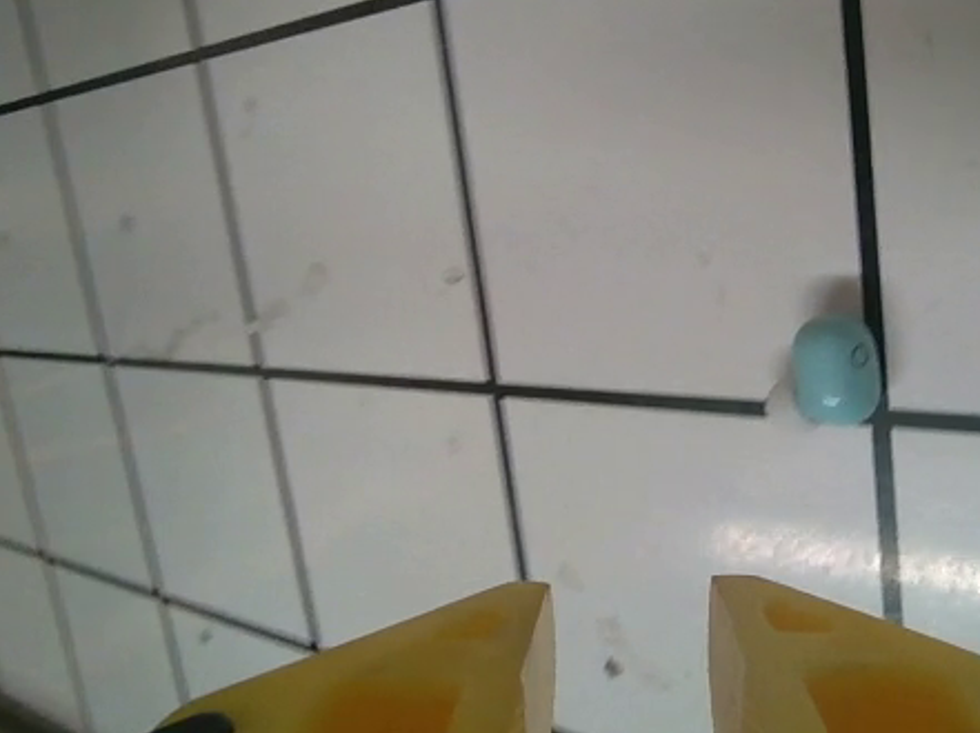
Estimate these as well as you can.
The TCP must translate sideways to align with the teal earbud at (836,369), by 39 millimeters to the right.
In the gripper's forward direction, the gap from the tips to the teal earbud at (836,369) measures 72 millimeters.
